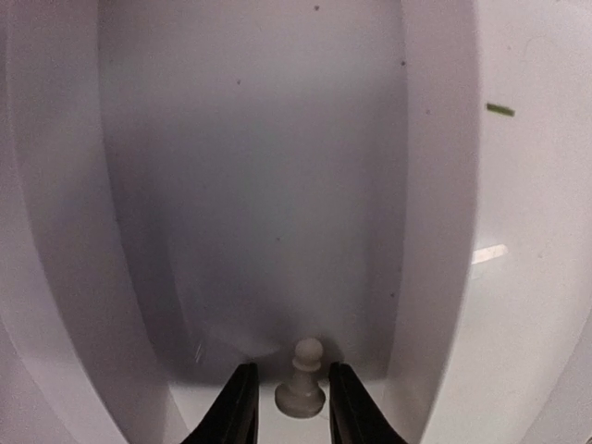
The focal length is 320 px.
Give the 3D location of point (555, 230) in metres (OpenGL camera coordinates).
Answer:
(0.089, -0.004, -0.081)

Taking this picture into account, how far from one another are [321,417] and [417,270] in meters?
0.070

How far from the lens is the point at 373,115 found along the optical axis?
7.2cm

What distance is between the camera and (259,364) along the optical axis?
0.094 m

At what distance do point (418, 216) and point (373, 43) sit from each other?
0.044m

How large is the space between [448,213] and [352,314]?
0.140 feet

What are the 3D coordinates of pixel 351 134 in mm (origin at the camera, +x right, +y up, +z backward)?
(14, 20, -73)

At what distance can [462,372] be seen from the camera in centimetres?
9.8

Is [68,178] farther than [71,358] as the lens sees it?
No

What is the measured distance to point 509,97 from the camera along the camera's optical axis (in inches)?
2.72

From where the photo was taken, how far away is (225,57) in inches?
2.64

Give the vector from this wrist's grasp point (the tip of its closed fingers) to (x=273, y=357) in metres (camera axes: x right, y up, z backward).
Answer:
(-0.007, 0.008, 0.001)

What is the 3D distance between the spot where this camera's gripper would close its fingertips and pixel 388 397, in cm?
3.7

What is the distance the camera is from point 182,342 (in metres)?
0.091

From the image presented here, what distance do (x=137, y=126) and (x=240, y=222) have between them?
0.121ft

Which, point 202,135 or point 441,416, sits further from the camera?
point 441,416

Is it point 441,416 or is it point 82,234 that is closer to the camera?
point 82,234

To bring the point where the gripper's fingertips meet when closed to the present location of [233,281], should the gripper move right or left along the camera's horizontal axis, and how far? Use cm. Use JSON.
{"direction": "left", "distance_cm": 1.7}

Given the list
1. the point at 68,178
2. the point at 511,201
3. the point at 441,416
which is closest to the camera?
the point at 68,178

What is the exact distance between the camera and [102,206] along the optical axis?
0.071m

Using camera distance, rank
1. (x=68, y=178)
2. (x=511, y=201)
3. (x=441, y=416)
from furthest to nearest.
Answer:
(x=441, y=416)
(x=511, y=201)
(x=68, y=178)

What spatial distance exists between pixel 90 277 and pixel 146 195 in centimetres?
2.6

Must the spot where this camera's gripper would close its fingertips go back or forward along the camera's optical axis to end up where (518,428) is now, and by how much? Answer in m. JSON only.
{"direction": "forward", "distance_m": 0.025}

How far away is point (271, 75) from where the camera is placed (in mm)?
69

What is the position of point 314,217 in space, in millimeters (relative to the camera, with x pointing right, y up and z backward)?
(5, 0, -79)

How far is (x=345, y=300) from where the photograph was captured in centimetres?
8.6
